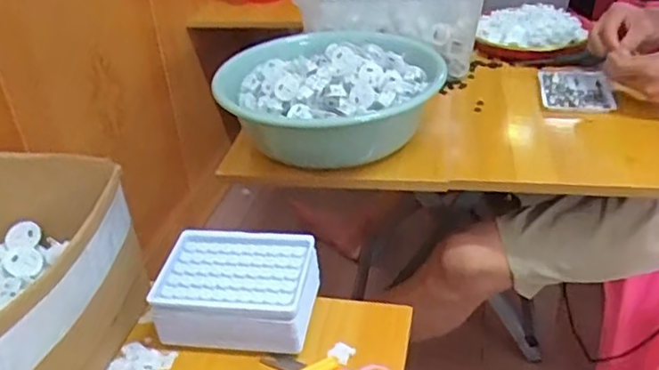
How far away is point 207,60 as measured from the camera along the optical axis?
4.366 feet

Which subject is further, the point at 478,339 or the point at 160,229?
the point at 160,229

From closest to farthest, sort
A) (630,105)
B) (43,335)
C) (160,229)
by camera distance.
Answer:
1. (43,335)
2. (630,105)
3. (160,229)

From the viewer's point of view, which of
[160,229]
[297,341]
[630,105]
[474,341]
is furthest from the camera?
[160,229]

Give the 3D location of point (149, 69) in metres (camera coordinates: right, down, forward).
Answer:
(-0.359, -0.230, 1.249)

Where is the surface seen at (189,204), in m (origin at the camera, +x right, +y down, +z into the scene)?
(-0.331, 0.045, 1.478)

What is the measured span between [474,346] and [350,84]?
601mm

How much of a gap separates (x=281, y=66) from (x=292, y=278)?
384 millimetres

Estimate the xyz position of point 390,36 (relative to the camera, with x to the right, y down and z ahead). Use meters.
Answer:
(0.086, -0.210, 0.881)

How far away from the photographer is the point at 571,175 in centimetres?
93.9

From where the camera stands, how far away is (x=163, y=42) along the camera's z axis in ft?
4.059

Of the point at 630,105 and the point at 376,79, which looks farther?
the point at 630,105

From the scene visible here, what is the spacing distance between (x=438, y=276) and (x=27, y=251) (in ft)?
1.687

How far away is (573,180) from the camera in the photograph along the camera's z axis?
3.109 ft

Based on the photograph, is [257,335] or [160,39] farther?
[160,39]

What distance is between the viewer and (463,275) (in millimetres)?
835

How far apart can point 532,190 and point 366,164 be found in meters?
0.209

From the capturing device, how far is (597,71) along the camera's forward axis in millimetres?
961

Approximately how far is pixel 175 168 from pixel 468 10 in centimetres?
78.8

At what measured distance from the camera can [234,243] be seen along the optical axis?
0.592 m

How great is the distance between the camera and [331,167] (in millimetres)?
819

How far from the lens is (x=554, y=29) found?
1.020 m

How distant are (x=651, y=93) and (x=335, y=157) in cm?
43.4
